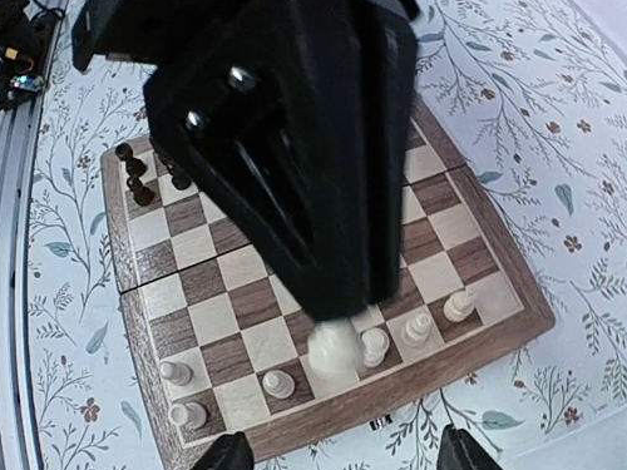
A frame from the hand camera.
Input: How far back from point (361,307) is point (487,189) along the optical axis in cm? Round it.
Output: 24
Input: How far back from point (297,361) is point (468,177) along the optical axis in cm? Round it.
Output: 5
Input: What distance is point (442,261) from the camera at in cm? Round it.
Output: 29
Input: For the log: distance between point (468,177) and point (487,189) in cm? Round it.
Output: 4
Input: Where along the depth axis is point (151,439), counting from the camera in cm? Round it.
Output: 27
